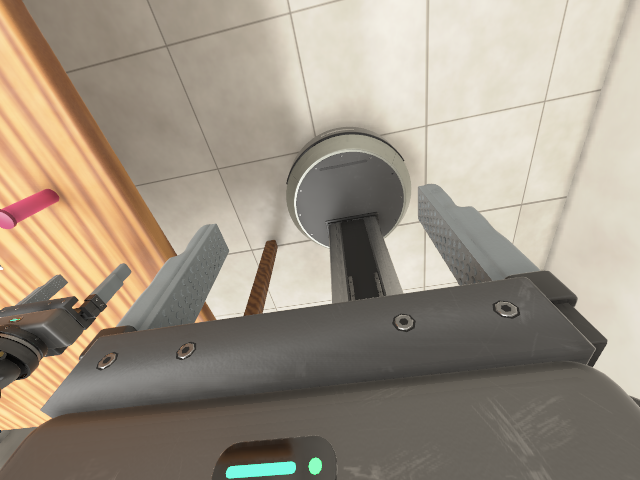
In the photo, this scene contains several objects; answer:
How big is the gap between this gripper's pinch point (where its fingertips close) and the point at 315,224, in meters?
1.06

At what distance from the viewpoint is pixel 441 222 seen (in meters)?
0.11

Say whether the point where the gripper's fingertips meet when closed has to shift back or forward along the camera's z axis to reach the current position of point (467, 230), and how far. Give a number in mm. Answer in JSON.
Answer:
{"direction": "back", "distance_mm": 52}

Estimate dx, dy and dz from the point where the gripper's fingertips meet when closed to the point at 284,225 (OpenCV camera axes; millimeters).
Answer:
(-196, -70, 1353)

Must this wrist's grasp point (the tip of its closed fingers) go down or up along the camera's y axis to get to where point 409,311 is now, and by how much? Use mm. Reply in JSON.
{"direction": "down", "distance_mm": 27}

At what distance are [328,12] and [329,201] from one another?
69.6cm

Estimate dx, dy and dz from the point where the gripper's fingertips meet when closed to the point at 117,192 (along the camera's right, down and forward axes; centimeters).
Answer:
(-35.5, -7.3, 32.4)

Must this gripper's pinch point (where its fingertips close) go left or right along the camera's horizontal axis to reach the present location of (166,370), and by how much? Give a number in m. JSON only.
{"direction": "left", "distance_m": 0.032}

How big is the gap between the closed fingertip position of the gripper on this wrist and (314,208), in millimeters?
1020

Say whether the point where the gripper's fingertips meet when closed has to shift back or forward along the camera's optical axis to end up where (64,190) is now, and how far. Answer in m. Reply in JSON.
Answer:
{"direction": "forward", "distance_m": 0.322}

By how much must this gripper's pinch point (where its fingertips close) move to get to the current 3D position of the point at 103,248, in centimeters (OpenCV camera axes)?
(-43.2, 2.8, 39.0)

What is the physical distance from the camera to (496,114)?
119.4 centimetres

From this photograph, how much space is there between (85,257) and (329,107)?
3.345 feet

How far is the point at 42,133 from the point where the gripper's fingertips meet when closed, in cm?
53.1

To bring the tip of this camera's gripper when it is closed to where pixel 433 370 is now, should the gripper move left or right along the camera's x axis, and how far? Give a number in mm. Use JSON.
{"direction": "right", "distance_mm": 23}

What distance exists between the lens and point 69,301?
1.164ft

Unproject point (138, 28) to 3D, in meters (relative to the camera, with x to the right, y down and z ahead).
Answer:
(-0.692, -0.806, 1.031)

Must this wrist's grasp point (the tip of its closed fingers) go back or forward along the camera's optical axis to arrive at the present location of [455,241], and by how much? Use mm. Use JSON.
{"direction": "back", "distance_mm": 50}

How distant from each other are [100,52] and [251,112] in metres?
0.61

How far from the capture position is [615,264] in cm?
120.7
